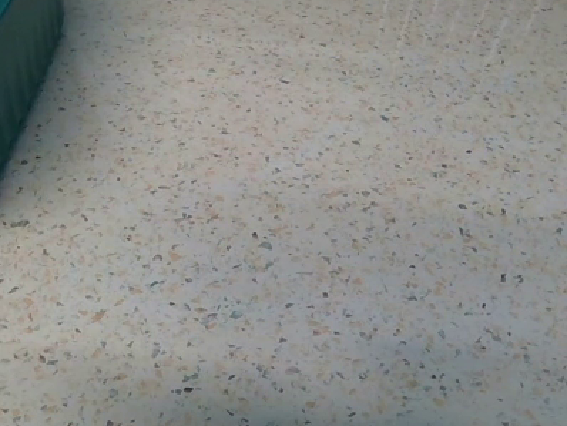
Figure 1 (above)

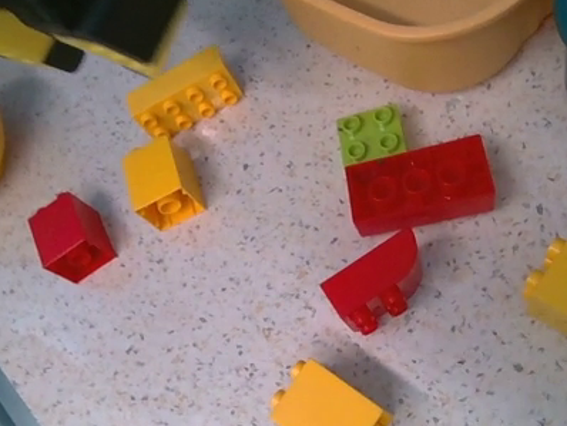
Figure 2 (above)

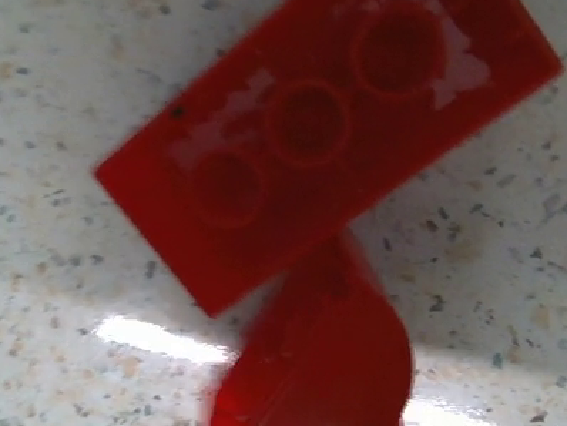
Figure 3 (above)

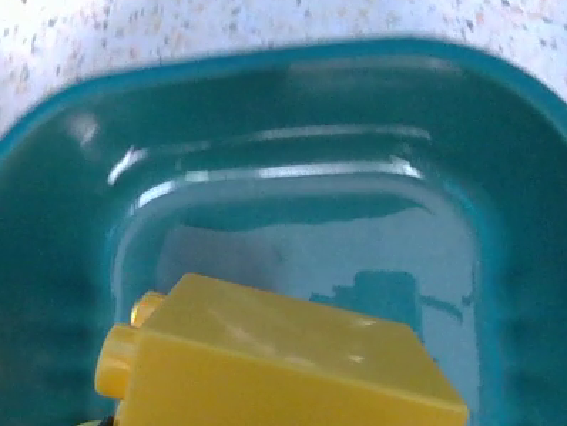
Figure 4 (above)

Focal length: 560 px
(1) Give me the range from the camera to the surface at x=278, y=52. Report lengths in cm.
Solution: 13.9
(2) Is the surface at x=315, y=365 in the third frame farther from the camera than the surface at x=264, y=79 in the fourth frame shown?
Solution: No.
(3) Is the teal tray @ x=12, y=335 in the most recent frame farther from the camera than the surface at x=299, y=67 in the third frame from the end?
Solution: No.
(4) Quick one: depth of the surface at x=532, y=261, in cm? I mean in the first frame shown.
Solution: 23.4
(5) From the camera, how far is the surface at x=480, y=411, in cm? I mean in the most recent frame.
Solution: 17.6
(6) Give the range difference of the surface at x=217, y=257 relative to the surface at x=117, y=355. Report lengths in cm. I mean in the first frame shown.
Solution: 3.4
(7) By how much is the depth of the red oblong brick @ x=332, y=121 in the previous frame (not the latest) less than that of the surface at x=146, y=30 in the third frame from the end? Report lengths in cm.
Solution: 14.4
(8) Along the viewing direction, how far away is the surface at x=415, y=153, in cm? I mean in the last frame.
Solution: 18.5
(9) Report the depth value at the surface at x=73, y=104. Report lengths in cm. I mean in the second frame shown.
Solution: 39.9
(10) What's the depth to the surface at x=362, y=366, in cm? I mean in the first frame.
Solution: 19.1
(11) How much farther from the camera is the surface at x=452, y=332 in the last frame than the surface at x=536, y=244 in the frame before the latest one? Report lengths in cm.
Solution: 7.4
